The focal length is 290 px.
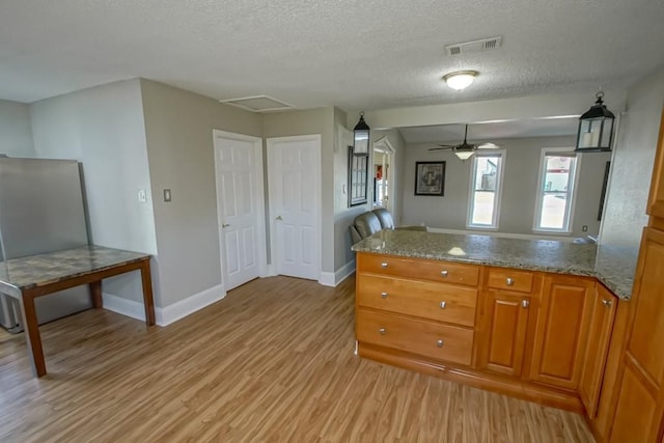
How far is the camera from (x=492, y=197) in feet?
22.4

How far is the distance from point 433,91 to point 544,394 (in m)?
2.86

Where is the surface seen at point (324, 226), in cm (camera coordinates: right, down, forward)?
(-11, 7, 403)

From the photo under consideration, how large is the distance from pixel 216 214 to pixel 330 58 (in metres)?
2.21

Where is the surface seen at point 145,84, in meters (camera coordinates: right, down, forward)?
(-1.70, -1.25, 2.67)

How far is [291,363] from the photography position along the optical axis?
7.89 ft

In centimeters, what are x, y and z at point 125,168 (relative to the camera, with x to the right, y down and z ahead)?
(-205, -52, 289)

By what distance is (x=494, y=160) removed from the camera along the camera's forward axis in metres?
6.70

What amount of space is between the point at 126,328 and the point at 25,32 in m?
2.51

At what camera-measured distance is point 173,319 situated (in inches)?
120

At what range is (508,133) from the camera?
20.2 feet

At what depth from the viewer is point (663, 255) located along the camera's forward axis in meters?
1.22

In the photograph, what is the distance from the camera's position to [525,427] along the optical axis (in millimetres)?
1782

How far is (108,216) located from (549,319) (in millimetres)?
4076

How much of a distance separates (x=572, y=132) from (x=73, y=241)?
27.3 ft

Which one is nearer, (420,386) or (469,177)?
(420,386)

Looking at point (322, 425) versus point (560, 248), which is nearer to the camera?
point (322, 425)

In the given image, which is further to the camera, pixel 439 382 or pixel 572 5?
pixel 439 382

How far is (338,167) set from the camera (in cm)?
399

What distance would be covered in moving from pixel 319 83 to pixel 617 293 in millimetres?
2666

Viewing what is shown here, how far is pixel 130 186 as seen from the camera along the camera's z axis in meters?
2.90

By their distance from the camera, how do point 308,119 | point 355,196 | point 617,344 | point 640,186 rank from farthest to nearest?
point 355,196, point 308,119, point 640,186, point 617,344

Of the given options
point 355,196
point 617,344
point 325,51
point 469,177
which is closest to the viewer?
point 617,344
